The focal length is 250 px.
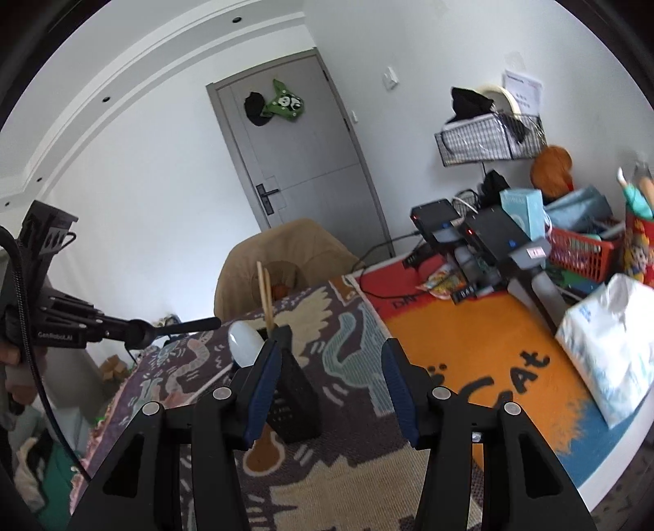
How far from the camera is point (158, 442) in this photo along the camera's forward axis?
0.049 metres

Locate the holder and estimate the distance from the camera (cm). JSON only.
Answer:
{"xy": [292, 392], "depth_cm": 22.7}

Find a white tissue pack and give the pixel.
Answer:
(609, 342)

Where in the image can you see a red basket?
(581, 253)

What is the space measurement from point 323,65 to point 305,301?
180.8 centimetres

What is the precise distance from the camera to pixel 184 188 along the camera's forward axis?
153.5 centimetres

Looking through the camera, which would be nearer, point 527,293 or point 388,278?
point 527,293

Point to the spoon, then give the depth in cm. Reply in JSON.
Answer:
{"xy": [245, 342], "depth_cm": 20.0}

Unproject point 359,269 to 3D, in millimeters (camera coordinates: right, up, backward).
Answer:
(79, 33, -696)

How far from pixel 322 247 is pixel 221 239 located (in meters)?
1.276

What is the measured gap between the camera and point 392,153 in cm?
118.3

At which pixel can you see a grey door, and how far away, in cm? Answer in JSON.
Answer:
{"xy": [310, 155], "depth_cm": 160.6}

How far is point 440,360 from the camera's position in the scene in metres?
0.294

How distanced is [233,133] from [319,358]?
172.0 cm

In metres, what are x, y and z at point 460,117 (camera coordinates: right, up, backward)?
(0.284, 0.361, -0.415)

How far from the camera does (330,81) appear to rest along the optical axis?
4.603 ft

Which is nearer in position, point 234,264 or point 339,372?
point 339,372

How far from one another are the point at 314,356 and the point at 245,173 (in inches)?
62.41

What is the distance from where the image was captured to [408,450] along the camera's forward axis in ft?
0.632

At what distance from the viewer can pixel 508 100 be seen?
337 mm

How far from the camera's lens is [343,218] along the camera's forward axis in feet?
5.923

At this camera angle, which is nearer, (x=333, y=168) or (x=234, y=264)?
(x=234, y=264)
